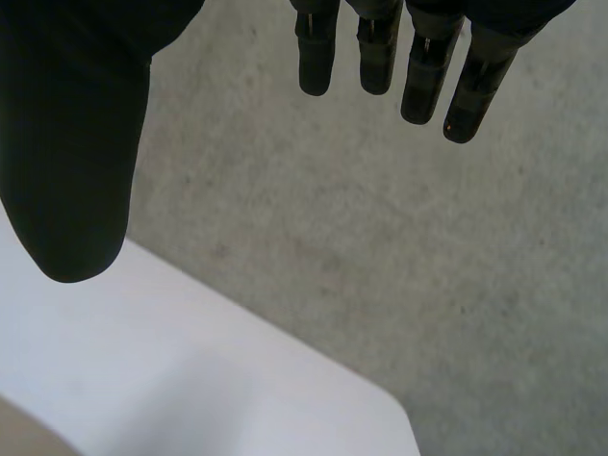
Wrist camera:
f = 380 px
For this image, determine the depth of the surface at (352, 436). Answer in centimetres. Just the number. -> 53.6
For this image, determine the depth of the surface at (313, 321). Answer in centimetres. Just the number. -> 70.8
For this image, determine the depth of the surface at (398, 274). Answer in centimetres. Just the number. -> 68.3
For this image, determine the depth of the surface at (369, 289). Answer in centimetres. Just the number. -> 69.1
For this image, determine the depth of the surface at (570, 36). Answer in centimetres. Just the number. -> 59.9
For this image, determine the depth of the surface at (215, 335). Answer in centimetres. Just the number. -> 56.7
